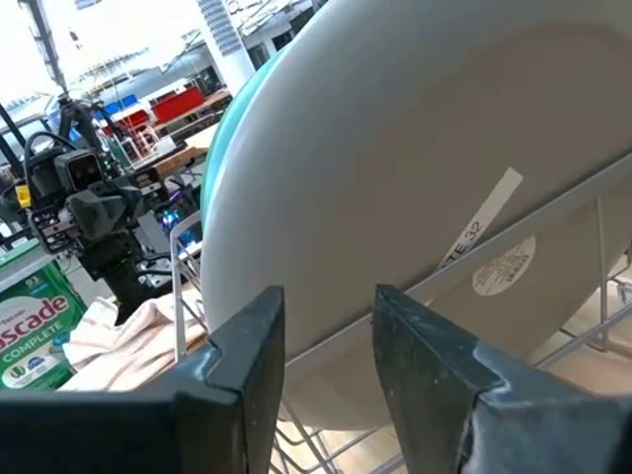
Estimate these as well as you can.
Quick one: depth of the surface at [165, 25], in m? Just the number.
4.35
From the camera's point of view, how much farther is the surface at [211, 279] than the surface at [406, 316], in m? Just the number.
0.07
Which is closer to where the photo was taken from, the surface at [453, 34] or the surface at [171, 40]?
surface at [453, 34]
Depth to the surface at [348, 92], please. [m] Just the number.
0.13
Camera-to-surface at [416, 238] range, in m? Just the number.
0.18
